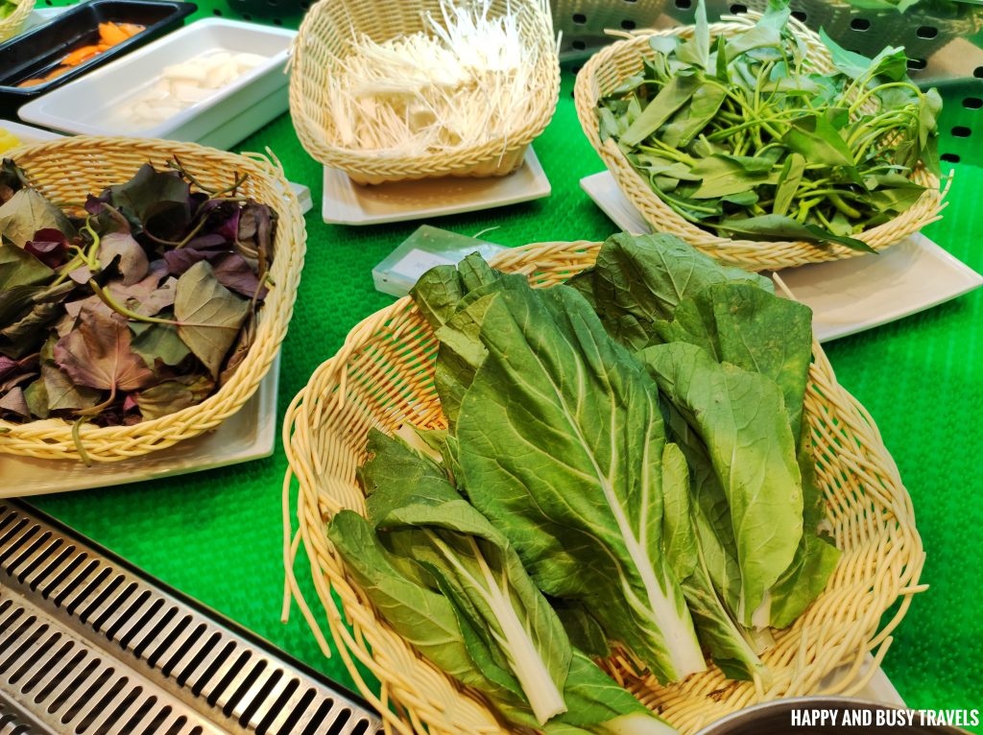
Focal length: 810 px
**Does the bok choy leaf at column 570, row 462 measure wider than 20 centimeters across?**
no

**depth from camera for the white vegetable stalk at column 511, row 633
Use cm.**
38.0 centimeters

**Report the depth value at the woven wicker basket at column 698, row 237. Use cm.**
55.1 centimeters

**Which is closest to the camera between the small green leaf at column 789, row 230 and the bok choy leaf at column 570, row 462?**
the bok choy leaf

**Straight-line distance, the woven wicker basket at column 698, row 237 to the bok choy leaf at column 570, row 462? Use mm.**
226 millimeters

